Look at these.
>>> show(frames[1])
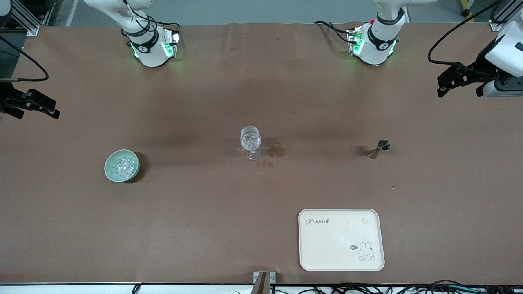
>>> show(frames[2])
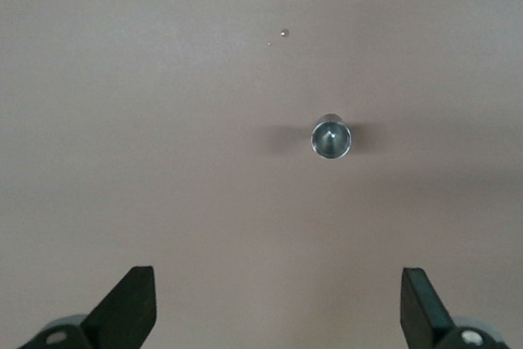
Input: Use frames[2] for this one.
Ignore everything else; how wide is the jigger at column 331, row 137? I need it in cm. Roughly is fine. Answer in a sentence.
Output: My estimate is 5 centimetres.
